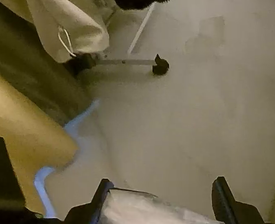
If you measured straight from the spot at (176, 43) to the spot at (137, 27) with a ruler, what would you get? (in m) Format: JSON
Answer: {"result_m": 0.160}
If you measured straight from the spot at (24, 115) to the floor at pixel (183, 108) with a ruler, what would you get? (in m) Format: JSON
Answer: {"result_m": 0.389}
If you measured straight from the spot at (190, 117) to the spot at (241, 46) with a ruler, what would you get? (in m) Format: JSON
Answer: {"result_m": 0.262}
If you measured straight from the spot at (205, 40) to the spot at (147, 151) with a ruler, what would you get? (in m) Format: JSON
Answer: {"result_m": 0.376}
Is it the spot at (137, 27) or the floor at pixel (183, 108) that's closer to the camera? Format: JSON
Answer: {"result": "floor at pixel (183, 108)"}
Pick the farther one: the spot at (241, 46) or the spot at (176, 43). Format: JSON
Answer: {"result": "spot at (176, 43)"}
